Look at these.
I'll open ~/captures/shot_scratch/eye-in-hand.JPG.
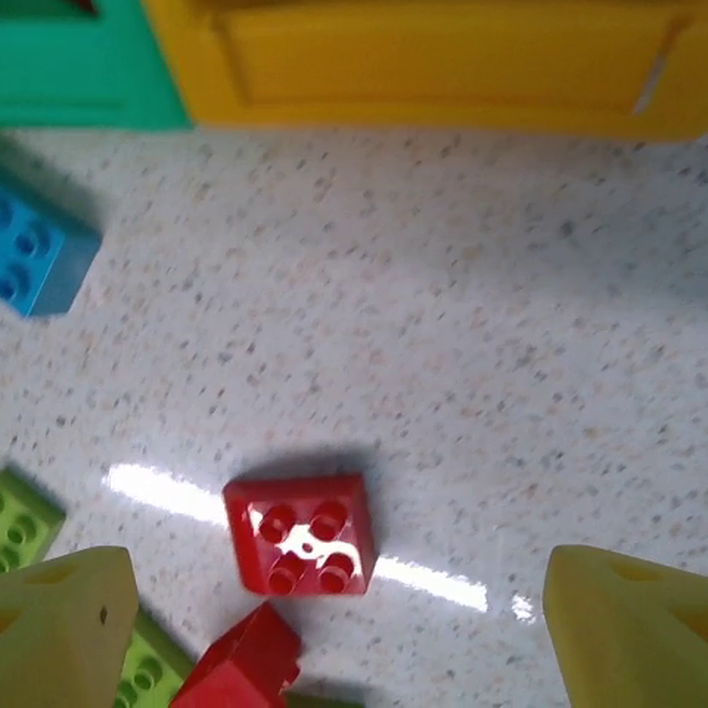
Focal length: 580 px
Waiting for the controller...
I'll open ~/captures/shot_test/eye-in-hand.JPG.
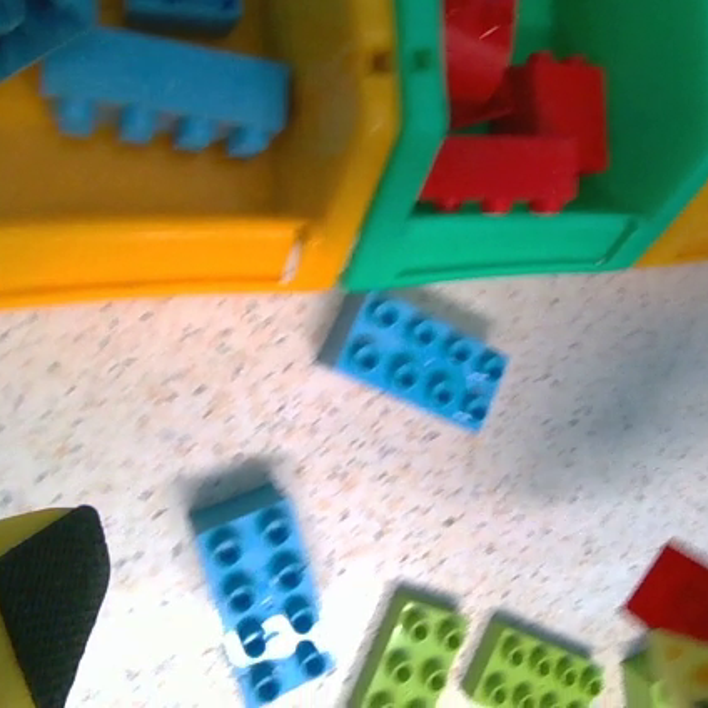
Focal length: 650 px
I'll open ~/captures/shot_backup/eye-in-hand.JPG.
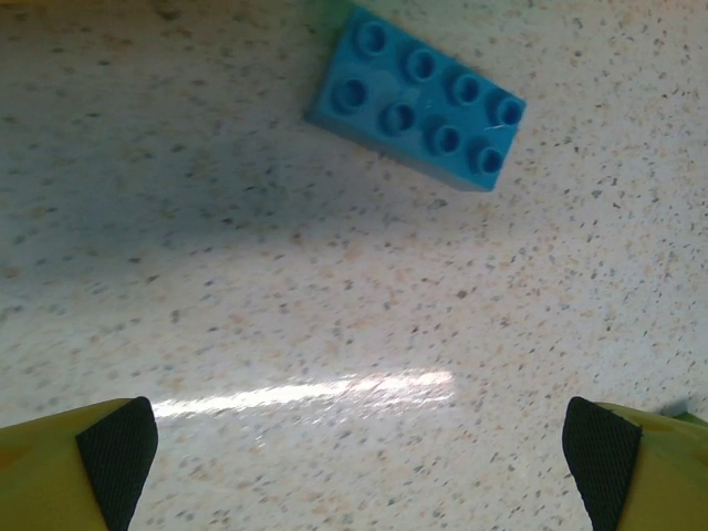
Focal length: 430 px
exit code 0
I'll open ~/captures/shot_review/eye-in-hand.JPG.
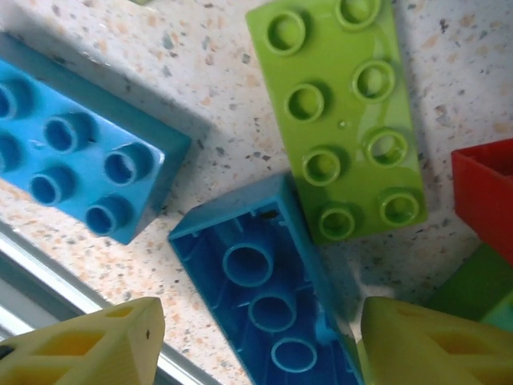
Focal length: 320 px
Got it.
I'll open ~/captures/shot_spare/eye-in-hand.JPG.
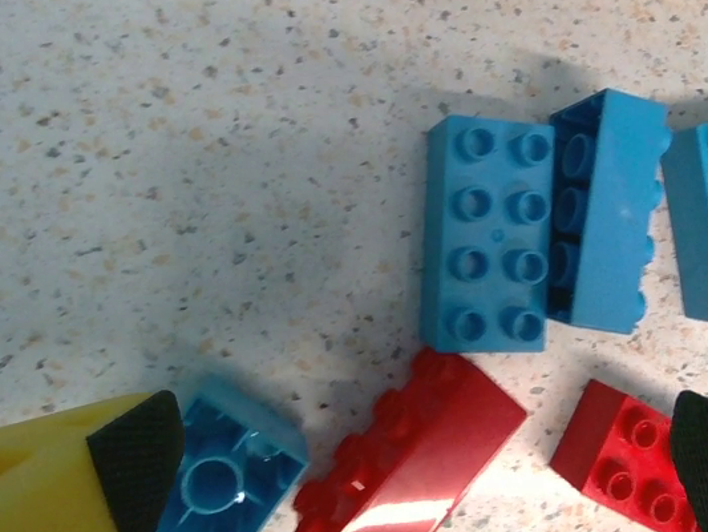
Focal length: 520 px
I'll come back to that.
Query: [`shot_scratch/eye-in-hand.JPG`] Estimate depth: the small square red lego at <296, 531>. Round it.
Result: It's about 0.18m away.
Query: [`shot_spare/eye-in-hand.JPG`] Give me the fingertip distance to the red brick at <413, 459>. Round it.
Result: About 0.04m.
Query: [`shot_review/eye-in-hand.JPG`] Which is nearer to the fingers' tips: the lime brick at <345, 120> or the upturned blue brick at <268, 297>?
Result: That would be the upturned blue brick.
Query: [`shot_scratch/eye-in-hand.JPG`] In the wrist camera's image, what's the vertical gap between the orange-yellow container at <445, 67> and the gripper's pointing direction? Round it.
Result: Just 0.07m up.
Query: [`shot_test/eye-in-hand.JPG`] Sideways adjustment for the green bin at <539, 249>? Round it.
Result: Estimate: 0.04m right.
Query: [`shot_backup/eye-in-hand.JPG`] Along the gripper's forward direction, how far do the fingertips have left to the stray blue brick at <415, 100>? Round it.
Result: The stray blue brick at <415, 100> is 0.07m ahead.
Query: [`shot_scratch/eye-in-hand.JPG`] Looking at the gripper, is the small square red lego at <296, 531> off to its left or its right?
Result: Left, as far as I can tell.
